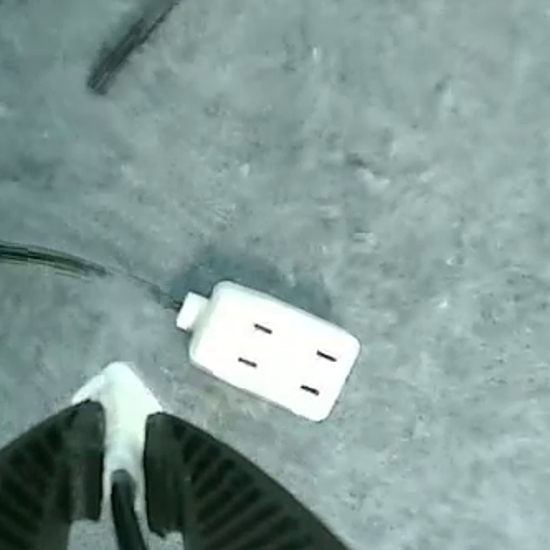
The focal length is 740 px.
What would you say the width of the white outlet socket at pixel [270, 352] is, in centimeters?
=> 3.0 cm
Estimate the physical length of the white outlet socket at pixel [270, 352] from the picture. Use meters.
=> 0.056 m
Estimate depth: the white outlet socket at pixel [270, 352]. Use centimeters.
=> 23.0 cm
